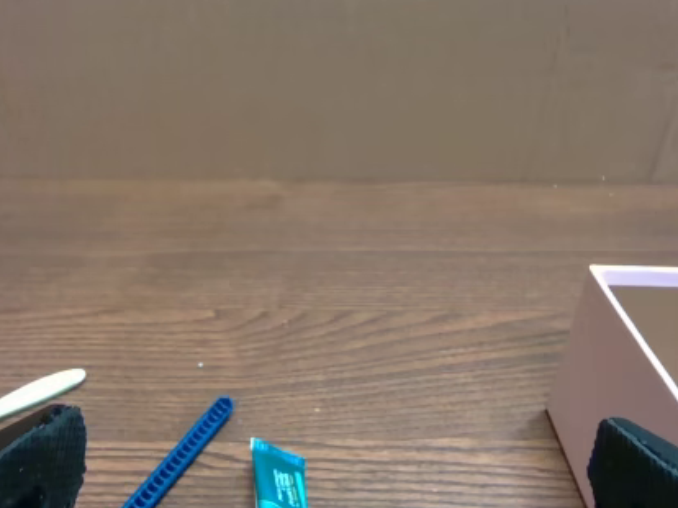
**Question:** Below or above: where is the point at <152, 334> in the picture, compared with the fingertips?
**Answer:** The point at <152, 334> appears above the fingertips in the picture.

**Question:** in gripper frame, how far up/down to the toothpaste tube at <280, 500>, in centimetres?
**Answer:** Move 14.1 centimetres down.

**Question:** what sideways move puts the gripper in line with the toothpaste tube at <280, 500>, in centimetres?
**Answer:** 2.5 centimetres left, roughly.

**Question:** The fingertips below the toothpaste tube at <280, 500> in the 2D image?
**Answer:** No.

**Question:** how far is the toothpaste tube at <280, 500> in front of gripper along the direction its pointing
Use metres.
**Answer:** Still 0.099 metres.

